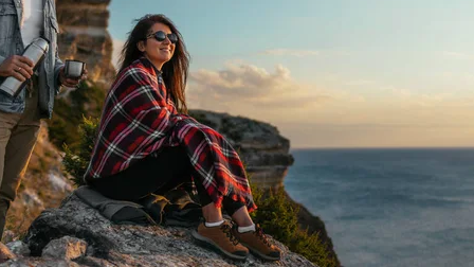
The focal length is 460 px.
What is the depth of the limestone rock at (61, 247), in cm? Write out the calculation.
Edges: (45, 246), (86, 253)
True span: about 28.9 cm
Span in the image = sqrt((86 - 45)^2 + (253 - 246)^2) = 42 px
Depth = focal length * true span / span in the image = 460 * 28.9 / 42 = 316.5 cm
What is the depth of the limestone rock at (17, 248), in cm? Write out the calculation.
Edges: (12, 240), (27, 256)
True span: about 18.9 cm
Span in the image = sqrt((27 - 12)^2 + (256 - 240)^2) = 22 px
Depth = focal length * true span / span in the image = 460 * 18.9 / 22 = 395.2 cm
